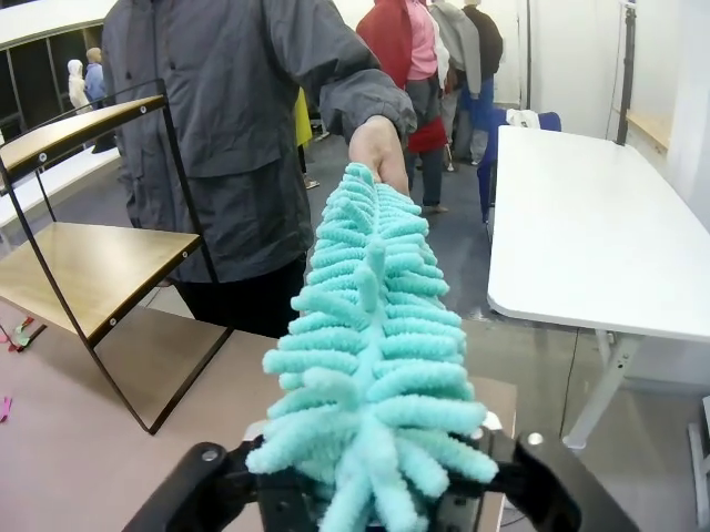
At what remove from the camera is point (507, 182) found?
3.093 ft

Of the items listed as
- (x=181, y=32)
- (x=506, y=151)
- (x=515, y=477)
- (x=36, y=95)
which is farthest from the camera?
(x=36, y=95)

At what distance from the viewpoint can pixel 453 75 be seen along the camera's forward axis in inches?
101.60

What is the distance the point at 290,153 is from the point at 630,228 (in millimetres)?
731

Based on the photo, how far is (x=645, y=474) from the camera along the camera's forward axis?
3.121 feet

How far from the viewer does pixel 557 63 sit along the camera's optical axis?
8.456ft

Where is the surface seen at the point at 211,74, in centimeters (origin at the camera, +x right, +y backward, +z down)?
(-22.1, -53.4, -31.0)

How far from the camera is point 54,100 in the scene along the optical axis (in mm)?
4453

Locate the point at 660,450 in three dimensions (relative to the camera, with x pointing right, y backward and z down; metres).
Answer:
(1.077, -1.009, 0.616)

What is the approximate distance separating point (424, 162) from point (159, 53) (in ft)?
6.329

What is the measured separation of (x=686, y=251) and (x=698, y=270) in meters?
0.073

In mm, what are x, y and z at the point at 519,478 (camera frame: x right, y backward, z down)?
(41, -85, 50)

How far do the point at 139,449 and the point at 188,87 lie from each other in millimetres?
528

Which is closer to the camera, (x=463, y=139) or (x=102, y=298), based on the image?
(x=102, y=298)

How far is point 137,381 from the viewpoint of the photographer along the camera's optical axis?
0.489m

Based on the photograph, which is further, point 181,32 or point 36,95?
point 36,95

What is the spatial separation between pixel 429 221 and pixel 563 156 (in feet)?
4.167

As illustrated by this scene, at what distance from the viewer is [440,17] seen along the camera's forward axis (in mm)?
2416

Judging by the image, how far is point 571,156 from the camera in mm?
1105

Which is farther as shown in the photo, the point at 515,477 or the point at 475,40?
the point at 475,40

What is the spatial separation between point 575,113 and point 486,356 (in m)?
2.423

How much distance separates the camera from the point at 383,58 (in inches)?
74.36

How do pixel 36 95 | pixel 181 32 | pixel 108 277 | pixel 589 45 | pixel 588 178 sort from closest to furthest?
pixel 108 277 → pixel 181 32 → pixel 588 178 → pixel 589 45 → pixel 36 95
